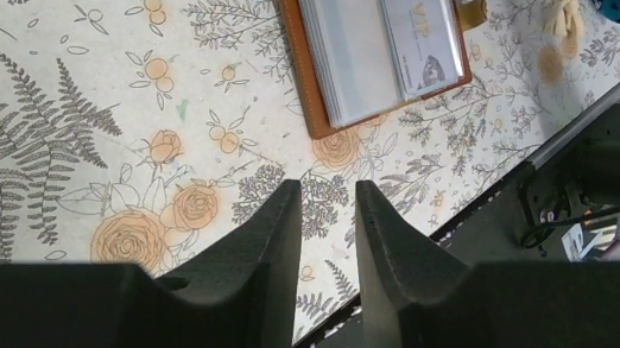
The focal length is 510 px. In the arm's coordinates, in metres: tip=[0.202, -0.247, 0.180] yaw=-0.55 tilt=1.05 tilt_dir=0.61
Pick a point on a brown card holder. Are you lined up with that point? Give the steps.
Brown card holder: pixel (315, 114)
Going straight down, the gripper lands at: (162, 162)
Gap right in the image ~ 0.097 m
Gap up in the image ~ 0.030 m
Image right, in the arm's axes = (cos(yaw), sin(yaw)) = (cos(-0.55), sin(-0.55)) = (0.853, -0.523)
Image up, in the arm's axes = (-sin(yaw), cos(yaw)) = (0.523, 0.853)
Move = gap right * image right + gap up * image up = 0.097 * (0.853, -0.523) + 0.030 * (0.523, 0.853) = (0.098, -0.025) m
New position = tip + move = (0.202, -0.247) + (0.098, -0.025) = (0.300, -0.272) m
Distance to move = sqrt(0.098**2 + (-0.025)**2) = 0.101 m
Lined up (within 0.02 m)? 0.101 >= 0.02, so no
